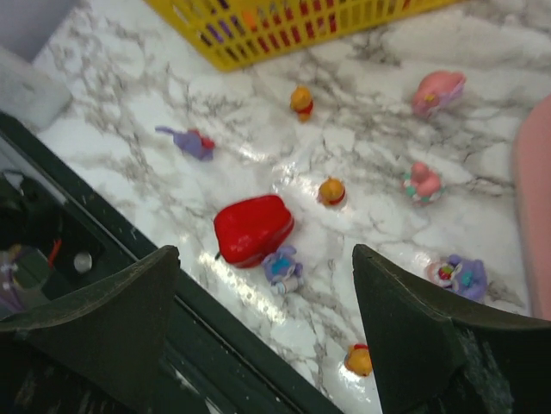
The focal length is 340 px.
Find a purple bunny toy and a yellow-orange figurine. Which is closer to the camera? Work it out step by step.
Purple bunny toy: at (281, 269), depth ≈ 36.4 cm
Yellow-orange figurine: at (301, 98), depth ≈ 40.3 cm
Compare the depths: 36.4 < 40.3
Closer to the camera: purple bunny toy
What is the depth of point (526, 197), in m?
0.342
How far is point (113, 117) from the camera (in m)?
0.524
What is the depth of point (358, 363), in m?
0.335
